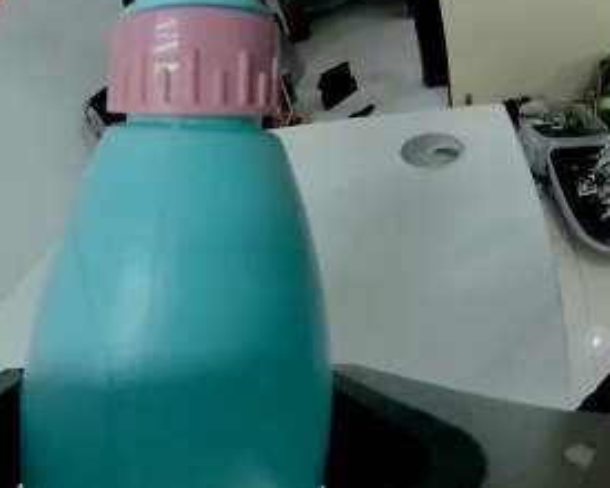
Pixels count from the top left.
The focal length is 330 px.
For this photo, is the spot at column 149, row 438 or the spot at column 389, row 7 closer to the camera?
From the camera's viewpoint, the closer of the spot at column 149, row 438 and the spot at column 389, row 7 is the spot at column 149, row 438.
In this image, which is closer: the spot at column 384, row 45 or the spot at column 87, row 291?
Weighing the spot at column 384, row 45 against the spot at column 87, row 291 for camera distance, the nearer is the spot at column 87, row 291.
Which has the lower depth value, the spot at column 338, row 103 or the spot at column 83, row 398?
Of the two, the spot at column 338, row 103 and the spot at column 83, row 398, the one nearest the camera is the spot at column 83, row 398.
